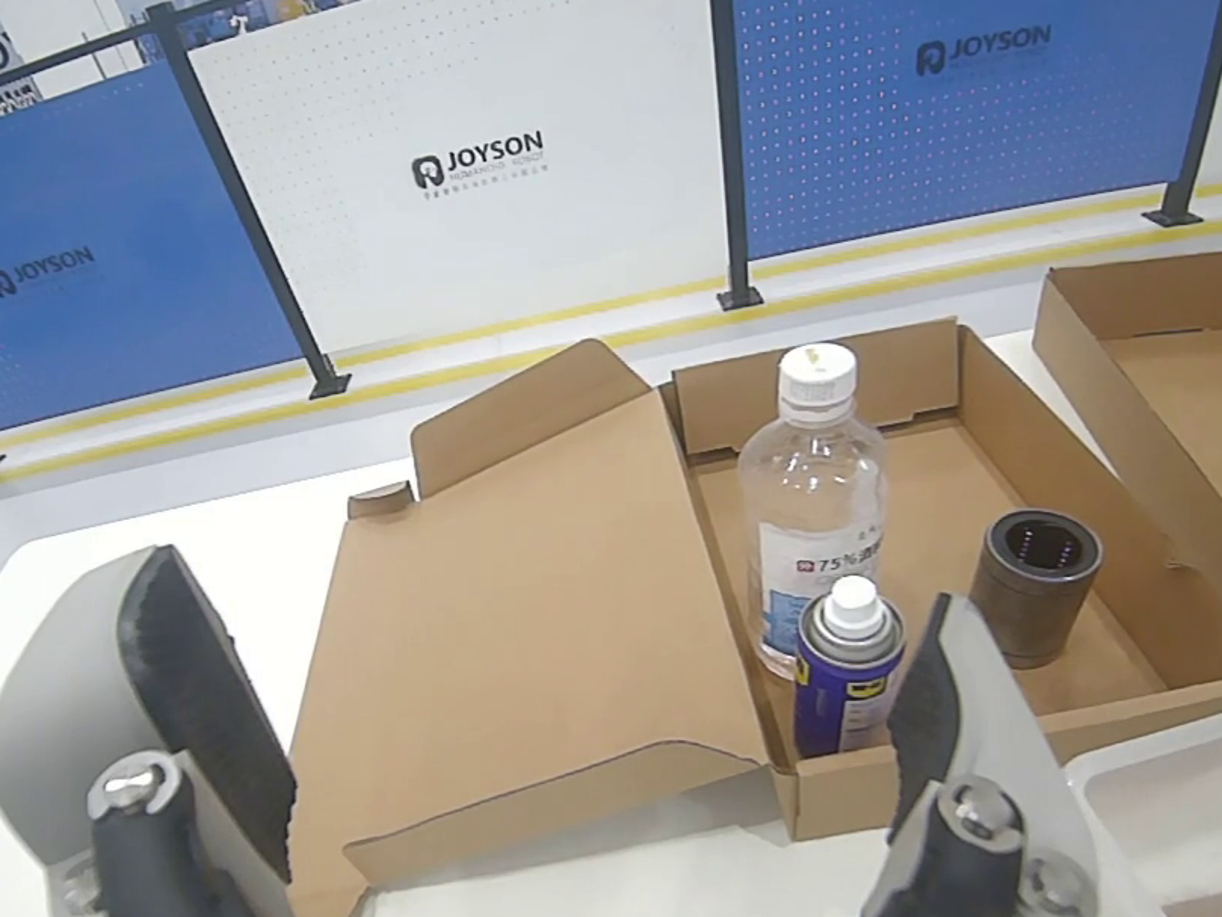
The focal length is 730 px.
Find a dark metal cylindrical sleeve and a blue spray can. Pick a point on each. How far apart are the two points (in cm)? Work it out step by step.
Dark metal cylindrical sleeve: at (1038, 582), depth ≈ 33.2 cm
Blue spray can: at (846, 662), depth ≈ 29.6 cm
Difference across the image ≈ 11.0 cm
Depth difference = 33.2 - 29.6 = 3.6 cm
Distance = √(difference across the image² + depth difference²) = √(11.0² + 3.6²) = 11.6 cm
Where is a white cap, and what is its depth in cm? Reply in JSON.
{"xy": [817, 379], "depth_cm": 28.3}
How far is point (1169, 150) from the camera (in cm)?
215.2
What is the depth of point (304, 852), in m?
0.38
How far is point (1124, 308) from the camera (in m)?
0.54
